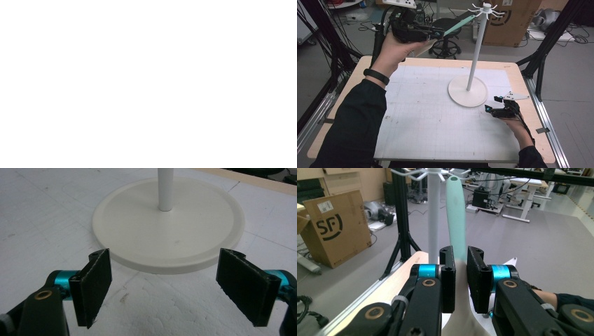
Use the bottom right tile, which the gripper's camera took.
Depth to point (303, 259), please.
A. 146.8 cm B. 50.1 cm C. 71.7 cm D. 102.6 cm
A. 146.8 cm

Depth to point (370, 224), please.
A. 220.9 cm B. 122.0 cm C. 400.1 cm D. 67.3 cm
A. 220.9 cm

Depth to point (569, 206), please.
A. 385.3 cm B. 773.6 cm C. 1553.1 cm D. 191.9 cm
A. 385.3 cm

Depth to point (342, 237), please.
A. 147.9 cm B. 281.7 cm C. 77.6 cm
A. 147.9 cm

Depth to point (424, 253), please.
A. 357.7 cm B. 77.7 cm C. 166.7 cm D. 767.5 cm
B. 77.7 cm

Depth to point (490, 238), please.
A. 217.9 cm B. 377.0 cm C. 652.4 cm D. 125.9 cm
A. 217.9 cm

